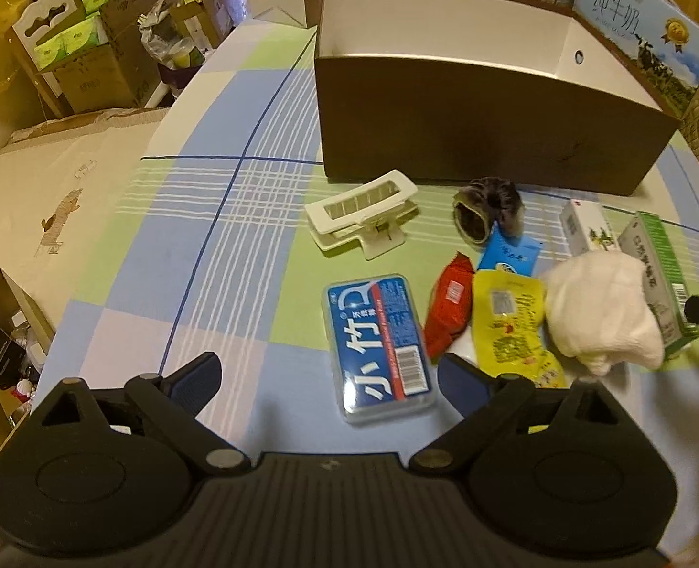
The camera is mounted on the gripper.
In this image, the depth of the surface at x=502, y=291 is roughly 20.8 centimeters.
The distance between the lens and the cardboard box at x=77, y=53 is 62.4 centimeters.
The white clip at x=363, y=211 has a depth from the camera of 25.3 centimeters.
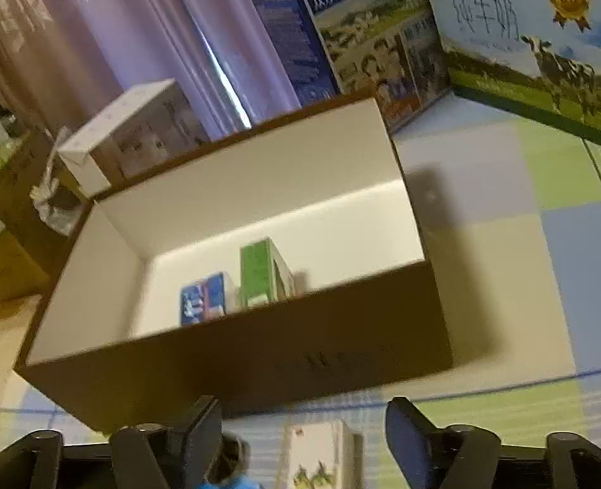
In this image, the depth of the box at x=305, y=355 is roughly 31.3 centimeters.
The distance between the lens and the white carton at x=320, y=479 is 28.2 centimeters.
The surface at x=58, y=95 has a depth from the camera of 164.3 centimeters.
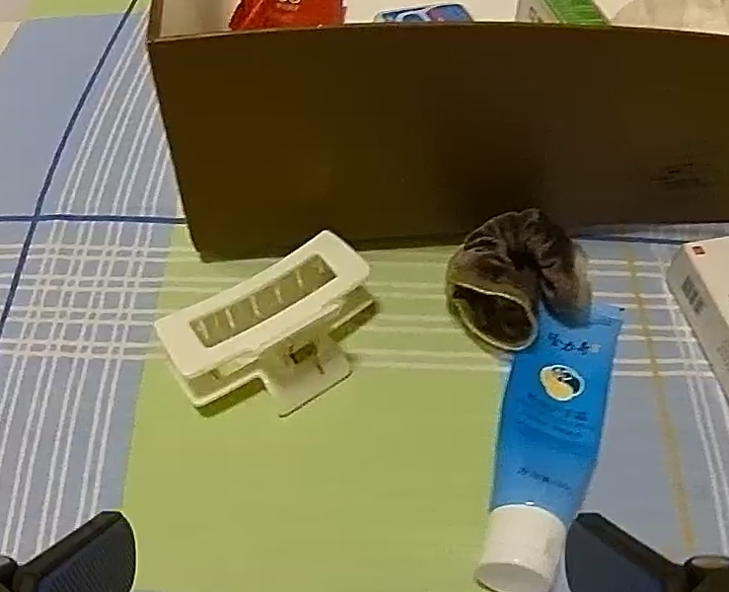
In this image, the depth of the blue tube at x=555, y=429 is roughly 27.4 centimeters.
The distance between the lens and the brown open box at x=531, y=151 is 29.5 centimeters.
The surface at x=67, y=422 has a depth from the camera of 28.0 centimeters.
